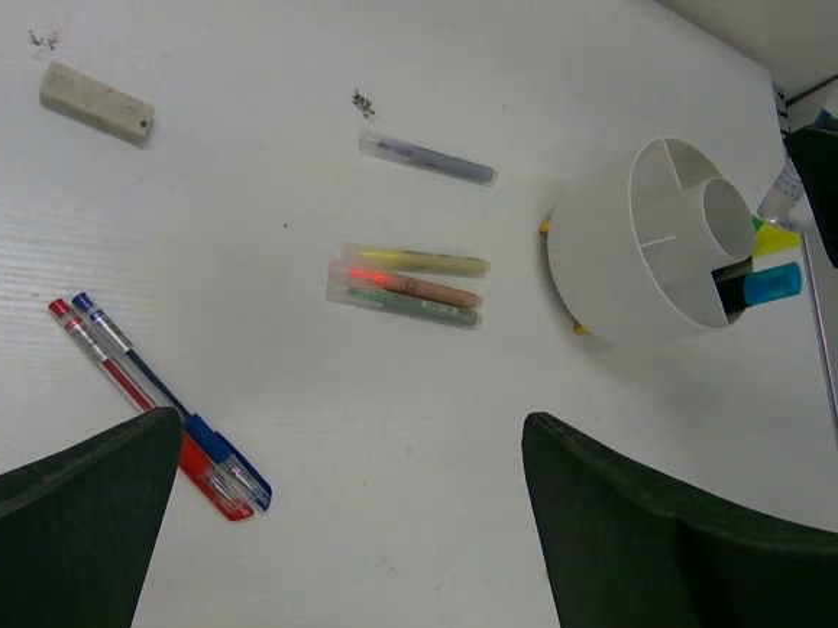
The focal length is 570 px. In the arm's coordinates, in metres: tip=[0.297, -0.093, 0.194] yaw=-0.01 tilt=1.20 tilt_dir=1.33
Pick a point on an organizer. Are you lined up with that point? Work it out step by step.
Organizer: at (607, 275)
Where the gripper would land if lowered straight down: (194, 461)
Gap right in the image ≈ 0.260 m
Gap up in the image ≈ 0.135 m
Image right, in the arm's axes = (cos(yaw), sin(yaw)) = (cos(-0.01), sin(-0.01)) = (1.000, -0.010)
Image up, in the arm's axes = (-sin(yaw), cos(yaw)) = (0.010, 1.000)
Move = gap right × image right + gap up × image up = 0.260 × (1.000, -0.010) + 0.135 × (0.010, 1.000) = (0.261, 0.132) m
New position = tip + move = (0.297, -0.093) + (0.261, 0.132) = (0.558, 0.039) m
Length of the move = √(0.261² + 0.132²) = 0.292 m
Lined up (within 0.02 m)? 0.292 ≥ 0.02, so no
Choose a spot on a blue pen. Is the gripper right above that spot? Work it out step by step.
Blue pen: at (210, 440)
Where the gripper would land if lowered straight down: (194, 461)
Gap right in the image ≈ 0.007 m
Gap up in the image ≈ 0.011 m
Image right, in the arm's axes = (cos(yaw), sin(yaw)) = (cos(-0.01), sin(-0.01)) = (1.000, -0.010)
Image up, in the arm's axes = (-sin(yaw), cos(yaw)) = (0.010, 1.000)
Move = gap right × image right + gap up × image up = 0.007 × (1.000, -0.010) + 0.011 × (0.010, 1.000) = (0.007, 0.011) m
New position = tip + move = (0.297, -0.093) + (0.007, 0.011) = (0.304, -0.082) m
Length of the move = √(0.007² + 0.011²) = 0.013 m
Lined up (within 0.02 m)? 0.013 < 0.02, so yes
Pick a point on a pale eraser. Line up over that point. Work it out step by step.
Pale eraser: at (96, 102)
Where the gripper would land if lowered straight down: (194, 461)
Gap right in the image ≈ -0.070 m
Gap up in the image ≈ 0.186 m
Image right, in the arm's axes = (cos(yaw), sin(yaw)) = (cos(-0.01), sin(-0.01)) = (1.000, -0.010)
Image up, in the arm's axes = (-sin(yaw), cos(yaw)) = (0.010, 1.000)
Move = gap right × image right + gap up × image up = -0.070 × (1.000, -0.010) + 0.186 × (0.010, 1.000) = (-0.068, 0.187) m
New position = tip + move = (0.297, -0.093) + (-0.068, 0.187) = (0.229, 0.094) m
Length of the move = √((-0.068)² + 0.187²) = 0.199 m
Lined up before moving (within 0.02 m)? 0.199 ≥ 0.02, so no
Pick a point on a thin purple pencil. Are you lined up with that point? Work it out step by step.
Thin purple pencil: at (429, 158)
Where the gripper would land if lowered straight down: (194, 461)
Gap right in the image ≈ 0.147 m
Gap up in the image ≈ 0.222 m
Image right, in the arm's axes = (cos(yaw), sin(yaw)) = (cos(-0.01), sin(-0.01)) = (1.000, -0.010)
Image up, in the arm's axes = (-sin(yaw), cos(yaw)) = (0.010, 1.000)
Move = gap right × image right + gap up × image up = 0.147 × (1.000, -0.010) + 0.222 × (0.010, 1.000) = (0.149, 0.221) m
New position = tip + move = (0.297, -0.093) + (0.149, 0.221) = (0.446, 0.128) m
Length of the move = √(0.149² + 0.221²) = 0.267 m
Lined up (within 0.02 m)? 0.267 ≥ 0.02, so no
